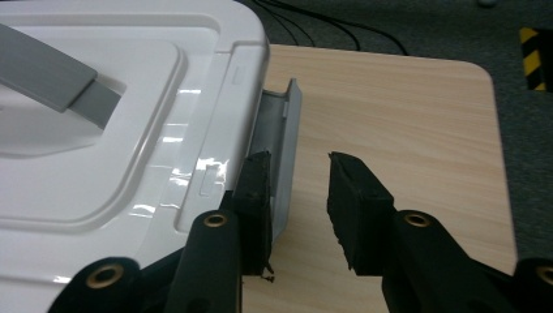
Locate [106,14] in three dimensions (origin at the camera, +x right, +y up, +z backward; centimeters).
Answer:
(-9.5, 7.9, -15.8)

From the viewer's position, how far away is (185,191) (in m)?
0.106

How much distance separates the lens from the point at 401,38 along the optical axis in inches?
48.64

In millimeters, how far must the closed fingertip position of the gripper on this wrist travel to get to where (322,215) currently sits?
124

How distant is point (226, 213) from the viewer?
6.9 cm

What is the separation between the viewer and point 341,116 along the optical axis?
27.4cm

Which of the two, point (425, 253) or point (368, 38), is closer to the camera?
point (425, 253)

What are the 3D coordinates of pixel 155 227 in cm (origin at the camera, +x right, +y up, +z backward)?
(-3.6, -2.2, -8.5)

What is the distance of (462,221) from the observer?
0.213 m

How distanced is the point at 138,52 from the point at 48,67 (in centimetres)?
4.2

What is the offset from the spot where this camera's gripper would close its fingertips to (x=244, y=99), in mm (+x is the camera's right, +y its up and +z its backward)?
(-22, 31, -9)

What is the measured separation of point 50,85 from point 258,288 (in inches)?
6.81

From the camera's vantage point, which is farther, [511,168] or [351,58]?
[511,168]

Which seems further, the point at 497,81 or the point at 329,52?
the point at 497,81

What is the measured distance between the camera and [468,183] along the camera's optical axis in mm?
227

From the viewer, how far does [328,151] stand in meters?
0.256

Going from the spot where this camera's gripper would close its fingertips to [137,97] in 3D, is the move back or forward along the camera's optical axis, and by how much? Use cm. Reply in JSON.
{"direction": "forward", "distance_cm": 1.9}

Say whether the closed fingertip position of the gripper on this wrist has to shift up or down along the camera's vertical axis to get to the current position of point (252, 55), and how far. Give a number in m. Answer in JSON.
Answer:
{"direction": "up", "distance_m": 0.054}

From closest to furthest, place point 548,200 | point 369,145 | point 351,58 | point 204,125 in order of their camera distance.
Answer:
point 204,125, point 369,145, point 351,58, point 548,200

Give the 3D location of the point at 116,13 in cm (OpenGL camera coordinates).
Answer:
(-8.9, 8.0, -15.7)

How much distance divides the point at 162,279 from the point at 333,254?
0.557 ft

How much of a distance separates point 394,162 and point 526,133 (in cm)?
104.1

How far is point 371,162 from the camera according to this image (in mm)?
246

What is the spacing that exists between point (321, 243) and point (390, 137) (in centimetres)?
11.5

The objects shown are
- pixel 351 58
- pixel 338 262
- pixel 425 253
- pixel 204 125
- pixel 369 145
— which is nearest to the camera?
pixel 425 253

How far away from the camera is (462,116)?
0.852 ft

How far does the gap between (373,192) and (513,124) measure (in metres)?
1.217
